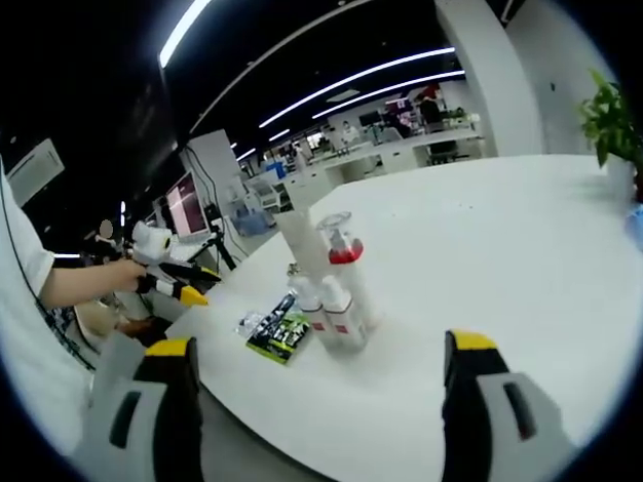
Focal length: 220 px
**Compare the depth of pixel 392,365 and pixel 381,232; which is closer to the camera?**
Pixel 392,365

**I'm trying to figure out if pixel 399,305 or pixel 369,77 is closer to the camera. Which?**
Pixel 399,305

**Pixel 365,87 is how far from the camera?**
4.2 metres

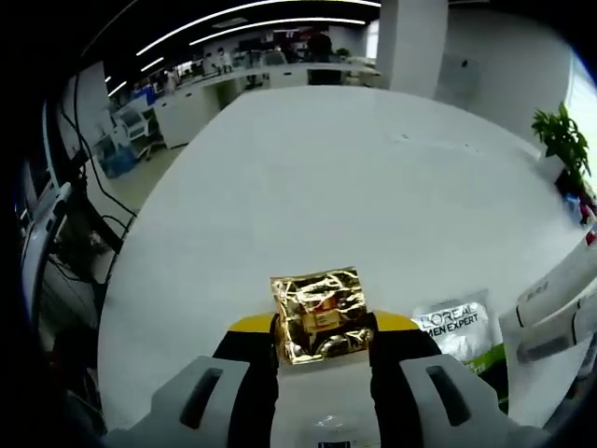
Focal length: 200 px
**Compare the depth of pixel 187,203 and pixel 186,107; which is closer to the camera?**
Pixel 187,203

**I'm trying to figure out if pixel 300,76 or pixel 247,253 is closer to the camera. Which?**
Pixel 247,253

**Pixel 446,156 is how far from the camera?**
0.3 metres

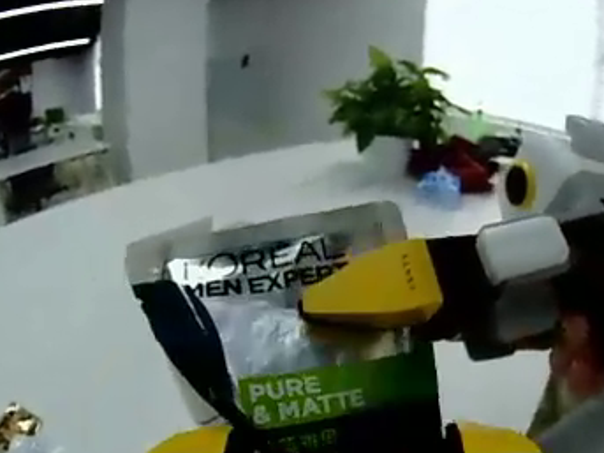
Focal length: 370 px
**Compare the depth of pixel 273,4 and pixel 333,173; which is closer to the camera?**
Pixel 333,173

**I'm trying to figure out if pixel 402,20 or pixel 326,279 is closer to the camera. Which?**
Pixel 326,279

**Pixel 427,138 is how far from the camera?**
1.0 metres

